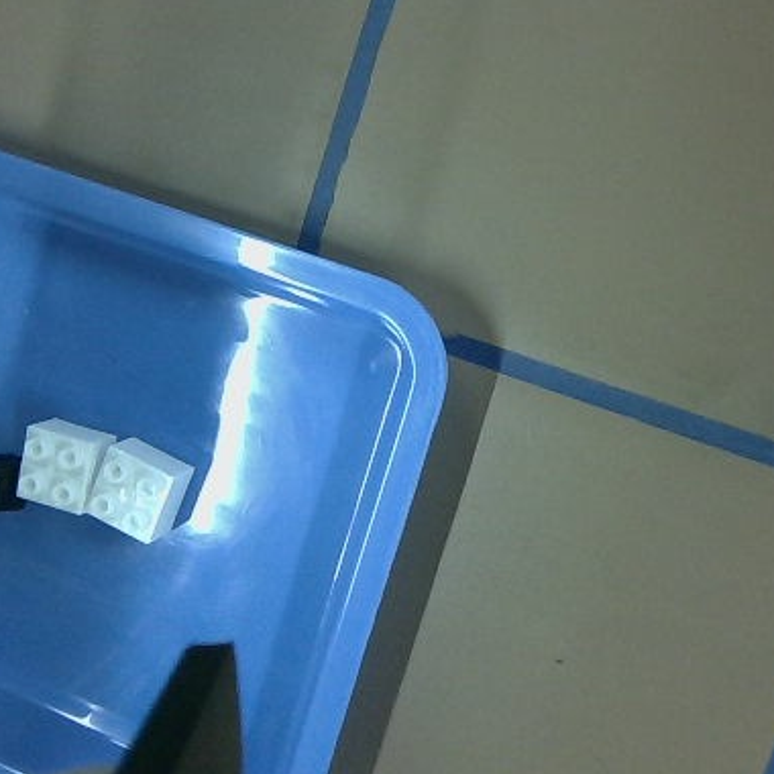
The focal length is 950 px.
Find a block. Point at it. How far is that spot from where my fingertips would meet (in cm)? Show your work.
Where the fingertips would meet: at (519, 658), depth ~ 16.0 cm
Block: at (64, 451), depth ~ 39.8 cm
Forward = object depth - fingertip depth = 39.8 - 16.0 = 23.8 cm
Right of the fingertips ~ -17.4 cm
Down from the fingertips ~ -0.2 cm
Straight-line distance = sqrt(forward**2 + right**2 + down**2) = sqrt(23.8**2 + (-17.4)**2 + (-0.2)**2) = 29.5 cm
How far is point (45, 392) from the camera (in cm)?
42.4
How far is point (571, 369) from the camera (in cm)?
37.5
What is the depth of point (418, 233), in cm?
38.4
